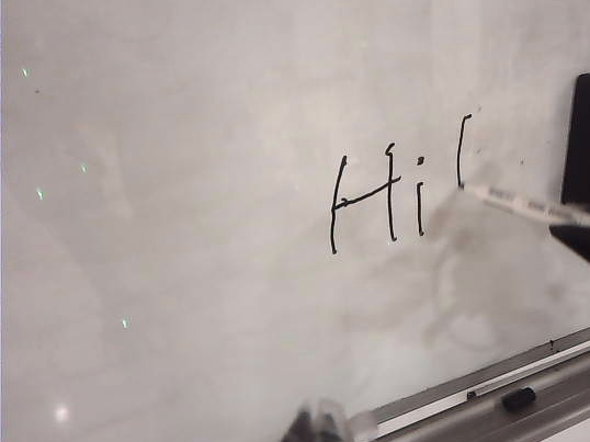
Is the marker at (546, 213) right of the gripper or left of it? Right.
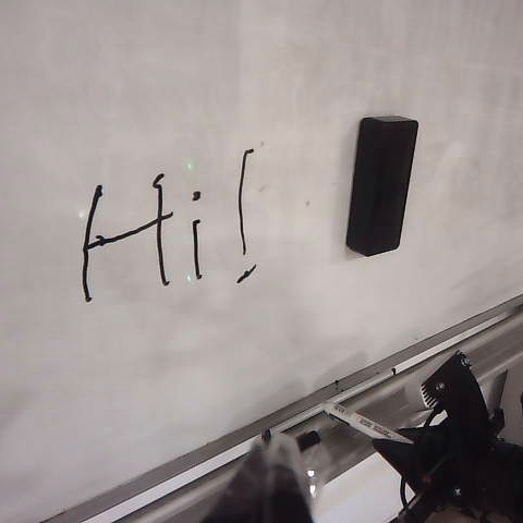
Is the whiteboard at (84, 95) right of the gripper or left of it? Left.
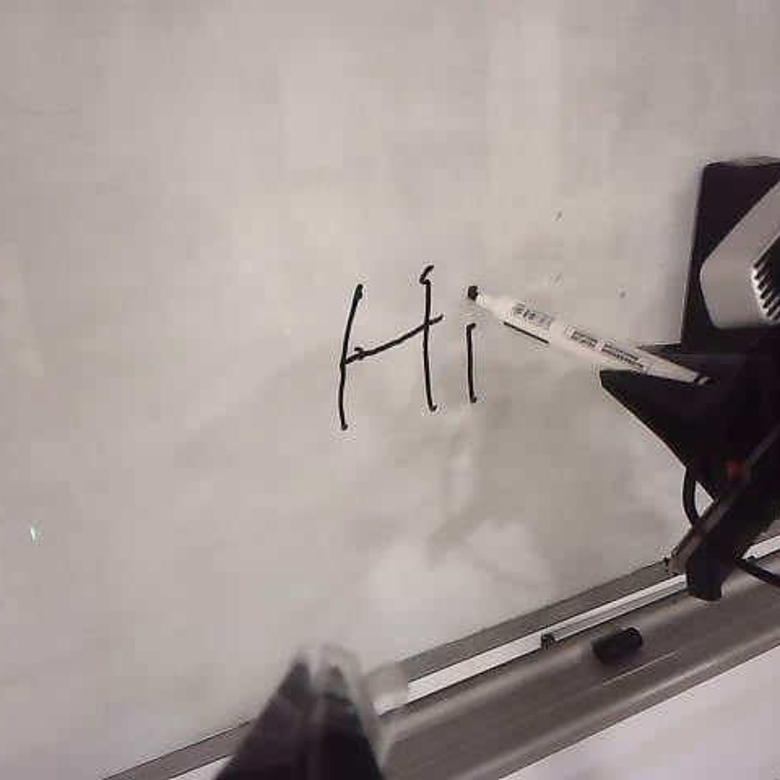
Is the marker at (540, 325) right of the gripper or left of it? Right.
